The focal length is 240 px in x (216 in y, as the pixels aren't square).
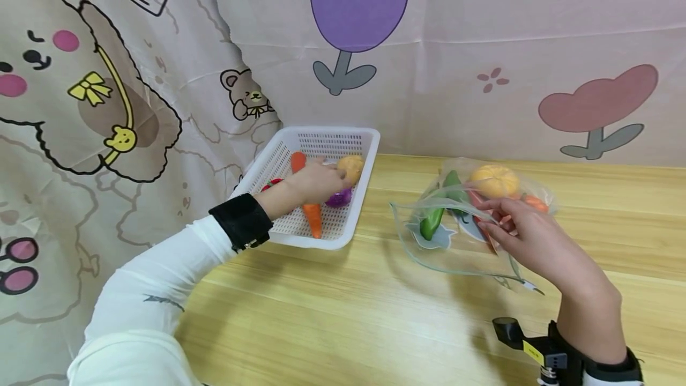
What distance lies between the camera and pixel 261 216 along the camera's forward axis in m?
0.312

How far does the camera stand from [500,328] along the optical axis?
0.290m

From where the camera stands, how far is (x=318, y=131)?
24.55 inches

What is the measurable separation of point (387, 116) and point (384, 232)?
0.280 meters

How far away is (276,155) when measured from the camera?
0.611 m

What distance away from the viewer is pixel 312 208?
1.725 feet

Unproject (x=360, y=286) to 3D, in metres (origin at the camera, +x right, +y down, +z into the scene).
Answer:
(0.037, 0.186, 0.441)

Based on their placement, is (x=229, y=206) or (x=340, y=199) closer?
(x=229, y=206)

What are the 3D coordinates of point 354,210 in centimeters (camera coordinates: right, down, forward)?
(2.7, 3.2, 43.2)

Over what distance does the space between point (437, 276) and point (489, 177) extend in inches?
9.42

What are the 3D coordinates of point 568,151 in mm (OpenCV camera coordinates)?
(488, -99, 523)

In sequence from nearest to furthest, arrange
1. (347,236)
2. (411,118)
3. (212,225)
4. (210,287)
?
(212,225), (347,236), (210,287), (411,118)

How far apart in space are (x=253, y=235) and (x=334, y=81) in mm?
364

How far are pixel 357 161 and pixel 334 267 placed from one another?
0.268m

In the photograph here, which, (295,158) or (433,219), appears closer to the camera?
(433,219)

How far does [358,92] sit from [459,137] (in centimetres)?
25.5

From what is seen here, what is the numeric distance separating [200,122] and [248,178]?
15.5 cm

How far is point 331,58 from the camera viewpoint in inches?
17.39

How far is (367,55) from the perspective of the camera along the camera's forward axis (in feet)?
1.396

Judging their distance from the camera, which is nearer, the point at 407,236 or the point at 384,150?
the point at 407,236

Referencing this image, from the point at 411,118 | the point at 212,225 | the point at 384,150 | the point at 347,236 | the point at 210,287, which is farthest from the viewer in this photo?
the point at 384,150

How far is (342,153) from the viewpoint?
64.0 centimetres

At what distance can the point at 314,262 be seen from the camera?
1.593 ft
